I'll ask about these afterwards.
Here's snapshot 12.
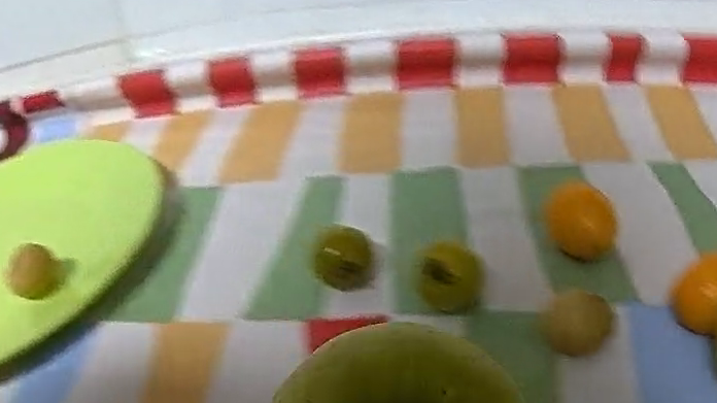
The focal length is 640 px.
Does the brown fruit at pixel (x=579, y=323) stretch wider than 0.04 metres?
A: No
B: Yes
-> A
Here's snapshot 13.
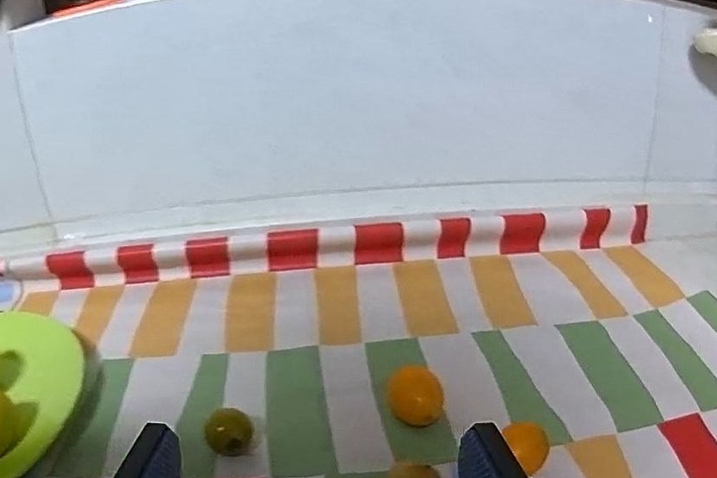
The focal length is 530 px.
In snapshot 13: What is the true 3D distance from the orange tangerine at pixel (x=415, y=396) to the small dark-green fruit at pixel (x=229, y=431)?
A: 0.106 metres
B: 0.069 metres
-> A
